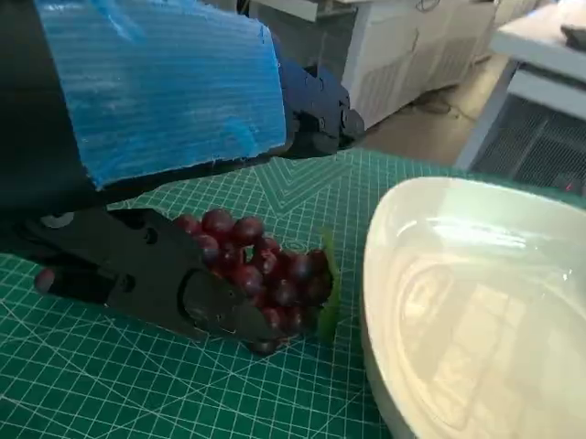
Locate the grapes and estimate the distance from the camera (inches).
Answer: (266, 275), 7.8 inches
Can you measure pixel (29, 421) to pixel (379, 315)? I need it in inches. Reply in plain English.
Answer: It comes to 6.8 inches.
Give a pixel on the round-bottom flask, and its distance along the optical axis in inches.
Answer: I can't find the round-bottom flask in this picture.
